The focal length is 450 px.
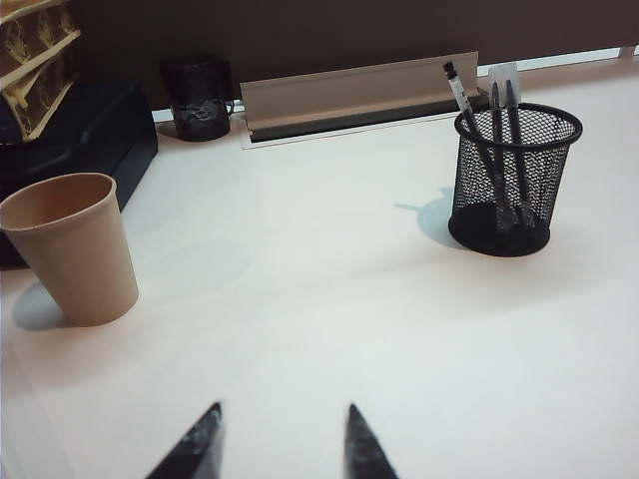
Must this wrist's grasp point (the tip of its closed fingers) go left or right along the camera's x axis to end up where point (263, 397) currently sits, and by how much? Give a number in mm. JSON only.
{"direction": "left", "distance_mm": 30}

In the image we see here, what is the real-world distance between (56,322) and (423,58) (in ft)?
1.956

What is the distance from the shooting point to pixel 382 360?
0.947 ft

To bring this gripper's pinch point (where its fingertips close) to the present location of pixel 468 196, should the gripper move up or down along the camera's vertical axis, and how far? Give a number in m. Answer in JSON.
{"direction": "up", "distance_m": 0.074}

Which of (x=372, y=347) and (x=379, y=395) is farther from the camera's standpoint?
(x=372, y=347)

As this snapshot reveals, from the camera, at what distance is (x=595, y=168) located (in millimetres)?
480

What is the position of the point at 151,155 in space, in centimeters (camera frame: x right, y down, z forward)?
(-22.2, -10.7, 57.1)

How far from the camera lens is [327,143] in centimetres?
58.9

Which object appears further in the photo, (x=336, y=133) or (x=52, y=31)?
(x=336, y=133)

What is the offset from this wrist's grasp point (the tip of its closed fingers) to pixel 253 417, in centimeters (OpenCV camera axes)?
(-3.4, 6.4, 16.7)

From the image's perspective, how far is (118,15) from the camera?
0.589 metres

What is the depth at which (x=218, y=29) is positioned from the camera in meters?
0.627

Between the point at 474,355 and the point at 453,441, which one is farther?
the point at 474,355

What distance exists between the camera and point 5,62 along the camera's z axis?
384mm

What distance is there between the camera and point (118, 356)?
12.11 inches

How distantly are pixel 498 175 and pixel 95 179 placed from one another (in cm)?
29.5

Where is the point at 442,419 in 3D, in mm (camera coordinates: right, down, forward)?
(63, 99, 252)

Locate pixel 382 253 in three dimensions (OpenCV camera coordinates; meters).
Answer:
(0.046, 0.011, 0.383)

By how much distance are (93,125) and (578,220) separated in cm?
45.7

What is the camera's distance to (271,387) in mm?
278

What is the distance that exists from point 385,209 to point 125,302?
245mm

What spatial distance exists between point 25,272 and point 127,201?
126mm

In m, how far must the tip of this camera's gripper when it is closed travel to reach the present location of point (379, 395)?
0.185

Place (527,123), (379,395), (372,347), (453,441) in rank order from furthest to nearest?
1. (527,123)
2. (372,347)
3. (379,395)
4. (453,441)

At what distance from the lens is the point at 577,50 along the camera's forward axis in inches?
30.55

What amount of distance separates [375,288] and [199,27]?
0.476 m

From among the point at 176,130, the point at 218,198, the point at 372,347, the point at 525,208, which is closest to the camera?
the point at 372,347
